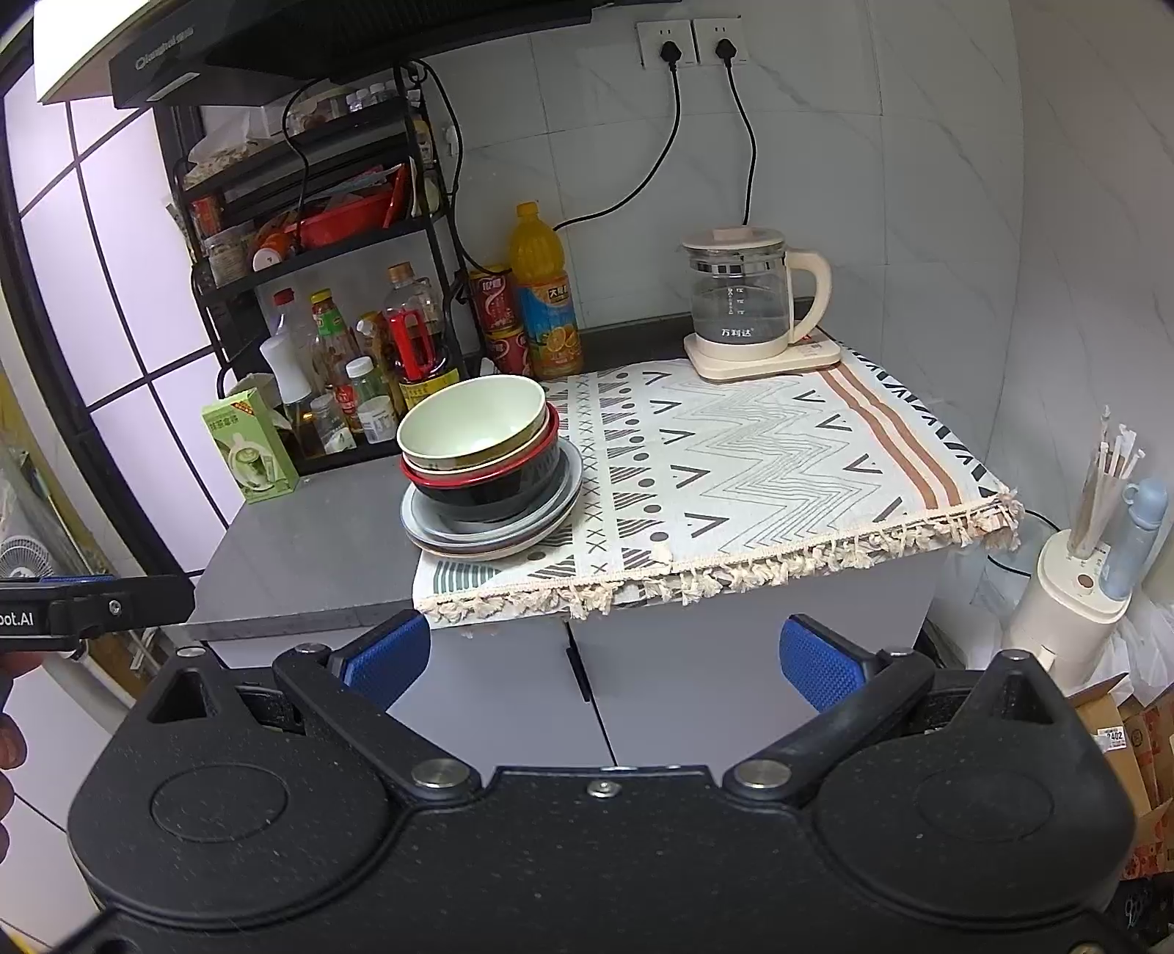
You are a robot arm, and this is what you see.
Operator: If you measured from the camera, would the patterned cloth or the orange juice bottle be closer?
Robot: The patterned cloth
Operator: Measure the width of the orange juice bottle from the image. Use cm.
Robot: 8.1 centimetres
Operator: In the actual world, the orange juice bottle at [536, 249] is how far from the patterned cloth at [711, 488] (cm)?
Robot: 44.4 centimetres
